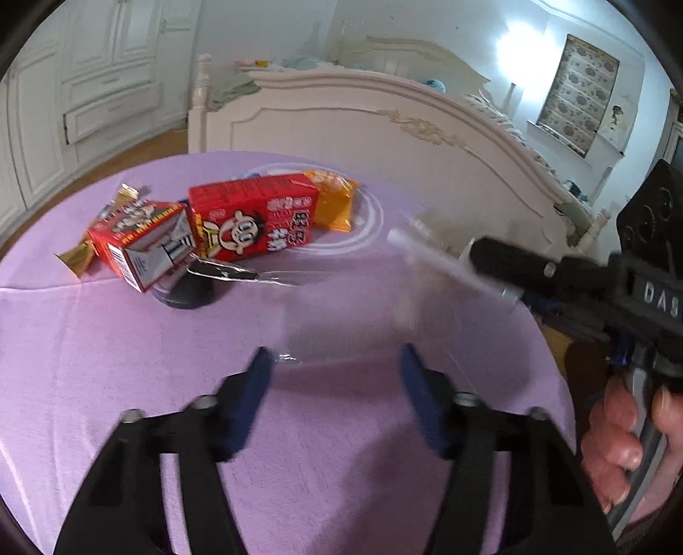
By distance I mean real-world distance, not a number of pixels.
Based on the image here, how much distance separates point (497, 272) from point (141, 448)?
163 millimetres

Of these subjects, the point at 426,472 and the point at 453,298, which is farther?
the point at 453,298

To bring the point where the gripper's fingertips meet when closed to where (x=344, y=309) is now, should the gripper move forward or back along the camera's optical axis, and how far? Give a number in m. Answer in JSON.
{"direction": "forward", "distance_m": 0.032}

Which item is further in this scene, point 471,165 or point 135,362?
point 471,165

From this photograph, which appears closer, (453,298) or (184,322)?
(184,322)

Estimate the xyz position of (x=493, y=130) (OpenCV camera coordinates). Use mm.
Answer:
(538, -519, 655)

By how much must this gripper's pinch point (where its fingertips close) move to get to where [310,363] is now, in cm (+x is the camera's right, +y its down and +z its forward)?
(-1.2, 0.7, 0.3)

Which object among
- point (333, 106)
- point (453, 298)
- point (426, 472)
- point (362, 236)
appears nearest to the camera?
point (426, 472)

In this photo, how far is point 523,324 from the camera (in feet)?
0.629

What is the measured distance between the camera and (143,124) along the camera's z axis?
140.6 cm

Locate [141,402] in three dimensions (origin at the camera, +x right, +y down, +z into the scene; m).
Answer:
(-0.094, 0.058, 0.092)

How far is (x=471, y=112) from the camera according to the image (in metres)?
0.645

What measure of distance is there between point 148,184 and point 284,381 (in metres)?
0.232

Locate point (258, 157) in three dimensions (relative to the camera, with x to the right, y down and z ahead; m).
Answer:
(-0.088, -0.146, 0.270)

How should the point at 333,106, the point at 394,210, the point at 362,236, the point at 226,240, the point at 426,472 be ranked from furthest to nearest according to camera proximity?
the point at 333,106 > the point at 394,210 > the point at 362,236 > the point at 226,240 > the point at 426,472

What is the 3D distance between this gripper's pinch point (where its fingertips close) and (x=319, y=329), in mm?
22

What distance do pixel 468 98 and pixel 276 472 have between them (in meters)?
2.115

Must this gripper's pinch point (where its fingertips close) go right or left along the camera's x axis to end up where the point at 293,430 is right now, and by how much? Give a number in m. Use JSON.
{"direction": "left", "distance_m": 0.019}

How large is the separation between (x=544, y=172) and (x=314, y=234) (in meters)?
0.968

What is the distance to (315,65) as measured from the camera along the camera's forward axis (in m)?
0.773

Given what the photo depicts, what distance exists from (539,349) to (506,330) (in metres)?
0.045

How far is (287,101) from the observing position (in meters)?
0.796

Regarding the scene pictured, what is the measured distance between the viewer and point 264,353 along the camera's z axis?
10.3 centimetres

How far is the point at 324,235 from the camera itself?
0.207m

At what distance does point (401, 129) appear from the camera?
0.785m

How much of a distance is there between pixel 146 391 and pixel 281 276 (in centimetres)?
10.9

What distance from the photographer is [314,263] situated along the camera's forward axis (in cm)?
18.4
